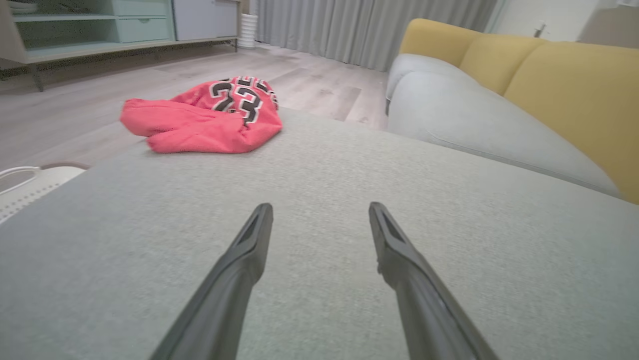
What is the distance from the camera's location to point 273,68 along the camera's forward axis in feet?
7.77

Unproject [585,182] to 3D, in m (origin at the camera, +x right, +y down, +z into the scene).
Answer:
(0.658, -0.020, 0.572)

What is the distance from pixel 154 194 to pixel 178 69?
206.0cm

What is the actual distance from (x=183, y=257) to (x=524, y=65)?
1.81 metres

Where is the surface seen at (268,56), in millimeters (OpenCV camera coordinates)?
(-599, -1567, 2821)

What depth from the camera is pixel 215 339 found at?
5.6cm

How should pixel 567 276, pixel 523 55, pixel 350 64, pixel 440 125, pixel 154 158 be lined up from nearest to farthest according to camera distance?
pixel 567 276 → pixel 154 158 → pixel 440 125 → pixel 523 55 → pixel 350 64

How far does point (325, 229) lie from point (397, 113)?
975 mm

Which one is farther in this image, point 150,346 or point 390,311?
point 390,311

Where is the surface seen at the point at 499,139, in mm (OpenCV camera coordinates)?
(471, -134, 627)

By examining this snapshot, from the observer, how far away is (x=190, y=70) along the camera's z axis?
1.85 m

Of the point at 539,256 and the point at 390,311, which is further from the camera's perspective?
the point at 539,256

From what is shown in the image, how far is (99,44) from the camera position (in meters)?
1.41

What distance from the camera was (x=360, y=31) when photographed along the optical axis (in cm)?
323.1

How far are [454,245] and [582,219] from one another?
0.752 ft

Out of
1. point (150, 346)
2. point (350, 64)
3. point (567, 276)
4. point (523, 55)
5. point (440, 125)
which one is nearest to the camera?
point (150, 346)

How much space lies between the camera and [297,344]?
16.0cm

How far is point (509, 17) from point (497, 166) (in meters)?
2.99

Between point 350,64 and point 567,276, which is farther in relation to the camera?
point 350,64

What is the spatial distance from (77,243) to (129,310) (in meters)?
0.08

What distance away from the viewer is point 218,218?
0.736 feet

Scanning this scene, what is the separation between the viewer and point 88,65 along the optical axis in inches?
62.79

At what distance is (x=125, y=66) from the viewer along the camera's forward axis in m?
1.69
